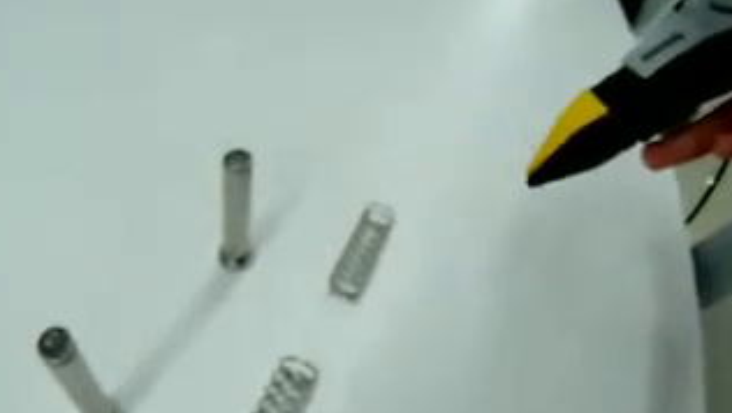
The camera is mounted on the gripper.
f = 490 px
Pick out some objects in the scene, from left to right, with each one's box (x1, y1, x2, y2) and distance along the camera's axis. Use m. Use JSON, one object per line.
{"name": "metal cylindrical pin", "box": [220, 148, 255, 271], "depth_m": 0.208}
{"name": "metal spring", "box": [329, 204, 394, 302], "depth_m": 0.220}

